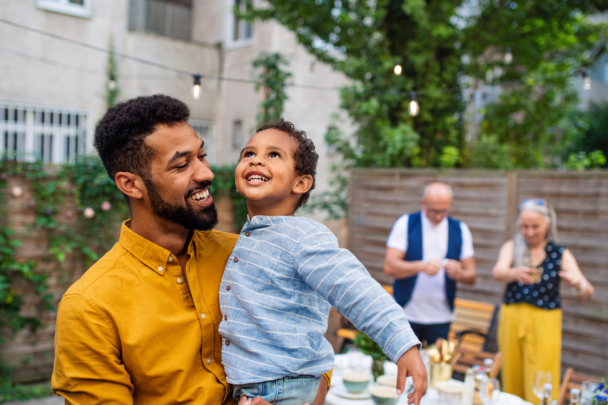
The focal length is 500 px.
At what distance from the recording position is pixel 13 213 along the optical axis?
186 inches

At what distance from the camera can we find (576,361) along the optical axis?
4641 millimetres

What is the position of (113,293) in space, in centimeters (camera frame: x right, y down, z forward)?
(-53, 25, 140)

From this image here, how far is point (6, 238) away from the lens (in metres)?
4.67

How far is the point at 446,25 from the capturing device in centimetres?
676

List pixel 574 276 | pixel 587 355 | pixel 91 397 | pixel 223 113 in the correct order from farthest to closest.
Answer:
pixel 223 113 → pixel 587 355 → pixel 574 276 → pixel 91 397

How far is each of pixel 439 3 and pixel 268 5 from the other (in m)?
3.90

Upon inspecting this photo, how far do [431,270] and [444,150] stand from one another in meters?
3.90

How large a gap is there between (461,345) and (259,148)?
400cm

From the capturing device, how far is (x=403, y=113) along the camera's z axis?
23.3 feet

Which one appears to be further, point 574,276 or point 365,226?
point 365,226

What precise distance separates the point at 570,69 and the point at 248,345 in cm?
807

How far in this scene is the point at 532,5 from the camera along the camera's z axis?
6948mm

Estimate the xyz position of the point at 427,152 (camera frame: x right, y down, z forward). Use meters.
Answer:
(1.81, -0.74, 7.38)

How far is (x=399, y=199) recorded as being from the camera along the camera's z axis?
6.07 meters

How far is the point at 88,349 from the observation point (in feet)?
4.33

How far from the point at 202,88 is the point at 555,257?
29.1ft

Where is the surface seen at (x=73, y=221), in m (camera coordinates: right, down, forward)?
(-2.34, 0.19, 5.11)

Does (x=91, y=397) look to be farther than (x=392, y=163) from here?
No

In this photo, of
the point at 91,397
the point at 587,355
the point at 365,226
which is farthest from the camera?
the point at 365,226

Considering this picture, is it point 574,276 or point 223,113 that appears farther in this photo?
point 223,113

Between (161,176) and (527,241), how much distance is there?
10.5 feet

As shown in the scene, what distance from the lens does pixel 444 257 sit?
4073 millimetres
